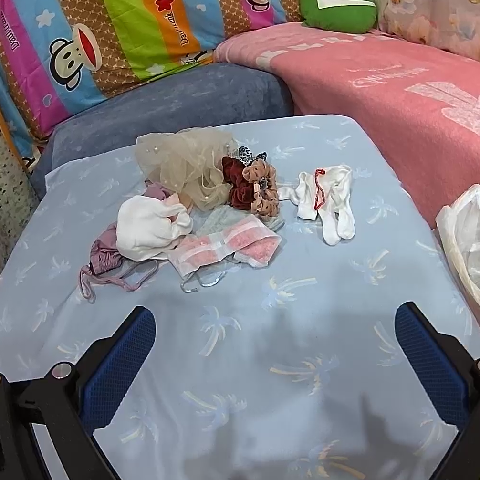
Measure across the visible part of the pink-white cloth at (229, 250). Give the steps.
Actual size ≈ 11.8 cm
Endpoints: (174, 268), (276, 235)
Apparent size = √((276 − 174)² + (268 − 235)²) = 107 px
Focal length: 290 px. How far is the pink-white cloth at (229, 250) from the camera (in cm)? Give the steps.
Depth = focal length × actual size ÷ apparent size = 290 × 11.8 ÷ 107 = 32.0 cm
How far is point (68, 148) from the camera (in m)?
0.620
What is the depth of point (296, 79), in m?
0.731
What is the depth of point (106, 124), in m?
0.677
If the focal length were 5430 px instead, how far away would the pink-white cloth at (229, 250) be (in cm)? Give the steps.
Depth = focal length × actual size ÷ apparent size = 5430 × 11.8 ÷ 107 = 598.8 cm
